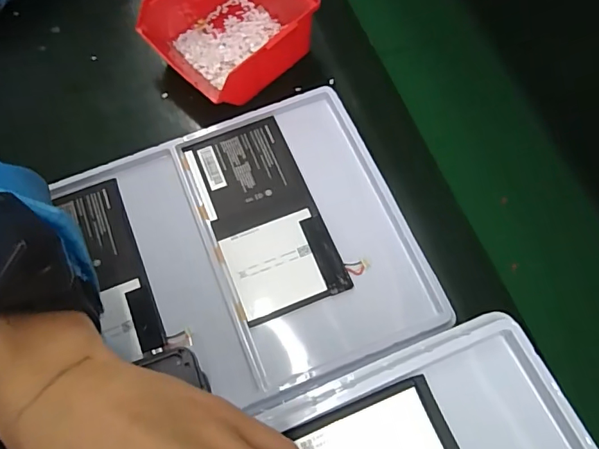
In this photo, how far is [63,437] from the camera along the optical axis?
177 mm

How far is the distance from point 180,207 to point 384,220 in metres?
0.177

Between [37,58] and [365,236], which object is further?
[37,58]

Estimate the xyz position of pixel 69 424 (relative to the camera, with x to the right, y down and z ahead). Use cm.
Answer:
(-8.9, 7.8, 18.1)

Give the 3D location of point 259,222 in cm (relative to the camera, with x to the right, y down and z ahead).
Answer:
(-3.5, -0.1, 41.3)

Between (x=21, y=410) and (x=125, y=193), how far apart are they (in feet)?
0.840

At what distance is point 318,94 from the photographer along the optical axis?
453 millimetres

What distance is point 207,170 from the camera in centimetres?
42.9

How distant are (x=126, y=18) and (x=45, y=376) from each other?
0.424m

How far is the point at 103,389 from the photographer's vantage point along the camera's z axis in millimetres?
194

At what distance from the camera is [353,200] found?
41.9 cm

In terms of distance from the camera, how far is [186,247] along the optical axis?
0.404 meters

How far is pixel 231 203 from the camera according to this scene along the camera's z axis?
42.0 centimetres

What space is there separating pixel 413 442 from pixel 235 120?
0.322m

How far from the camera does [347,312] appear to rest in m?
0.390

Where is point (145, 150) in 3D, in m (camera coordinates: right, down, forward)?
(-0.140, -0.067, 0.427)

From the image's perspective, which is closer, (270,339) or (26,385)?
(26,385)

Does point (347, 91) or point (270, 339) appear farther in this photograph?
point (347, 91)

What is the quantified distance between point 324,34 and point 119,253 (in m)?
0.301

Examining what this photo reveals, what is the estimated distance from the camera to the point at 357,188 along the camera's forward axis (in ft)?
1.381

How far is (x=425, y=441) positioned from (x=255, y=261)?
0.208m

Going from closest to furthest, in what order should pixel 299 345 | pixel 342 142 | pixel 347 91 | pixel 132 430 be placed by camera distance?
pixel 132 430, pixel 299 345, pixel 342 142, pixel 347 91

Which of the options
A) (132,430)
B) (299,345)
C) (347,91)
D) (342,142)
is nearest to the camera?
(132,430)
